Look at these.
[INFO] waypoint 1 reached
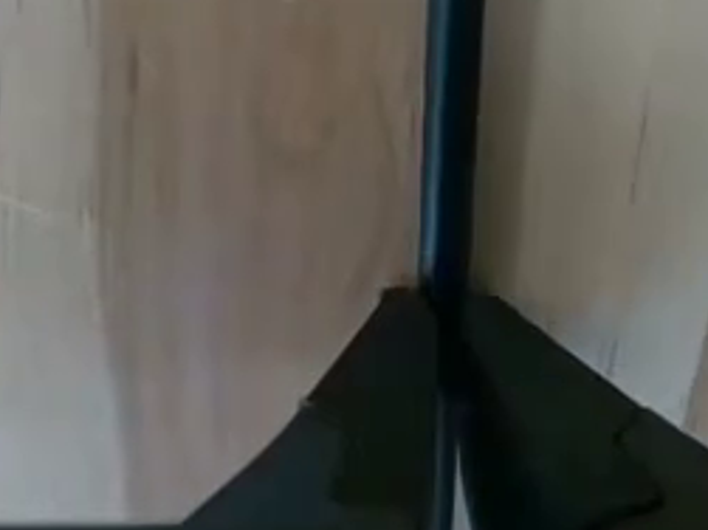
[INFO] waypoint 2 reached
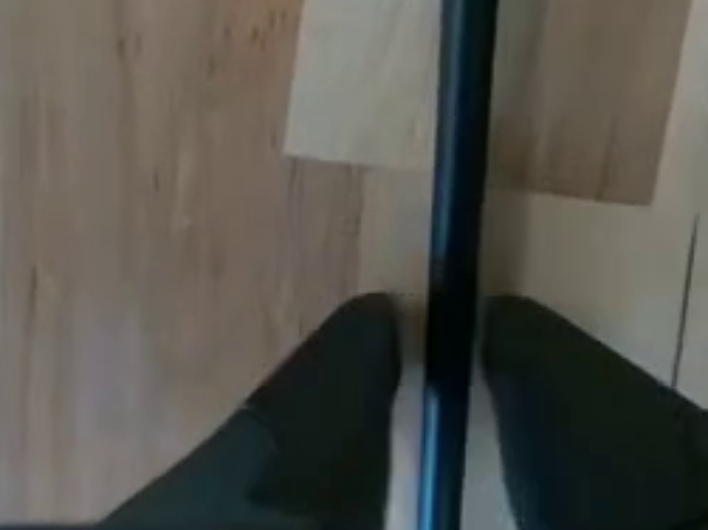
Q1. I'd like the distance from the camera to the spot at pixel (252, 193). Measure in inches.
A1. 4.1 in.

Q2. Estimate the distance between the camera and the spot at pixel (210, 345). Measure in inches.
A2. 4.2 in.

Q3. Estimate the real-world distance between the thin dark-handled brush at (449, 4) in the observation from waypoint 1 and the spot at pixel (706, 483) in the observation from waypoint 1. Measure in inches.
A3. 2.0 in.

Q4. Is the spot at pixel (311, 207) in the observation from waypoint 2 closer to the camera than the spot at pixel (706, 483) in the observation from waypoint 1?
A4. No.

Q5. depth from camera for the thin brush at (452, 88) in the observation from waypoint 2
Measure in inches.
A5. 3.9 in.

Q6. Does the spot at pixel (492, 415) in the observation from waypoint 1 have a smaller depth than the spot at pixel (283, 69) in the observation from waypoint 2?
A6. Yes.

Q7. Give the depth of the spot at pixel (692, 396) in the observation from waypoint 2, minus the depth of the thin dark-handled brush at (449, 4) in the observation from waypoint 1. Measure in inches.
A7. 0.9 in.

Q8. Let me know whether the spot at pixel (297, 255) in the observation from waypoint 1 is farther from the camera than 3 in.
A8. Yes.

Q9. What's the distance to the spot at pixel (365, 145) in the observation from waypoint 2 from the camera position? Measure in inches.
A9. 4.1 in.

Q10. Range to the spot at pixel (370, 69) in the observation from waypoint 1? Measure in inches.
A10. 3.7 in.

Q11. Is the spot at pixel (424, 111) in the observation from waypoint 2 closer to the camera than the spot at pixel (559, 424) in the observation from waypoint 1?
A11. No.

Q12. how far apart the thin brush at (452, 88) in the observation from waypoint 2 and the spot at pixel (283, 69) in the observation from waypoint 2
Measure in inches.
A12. 0.7 in.

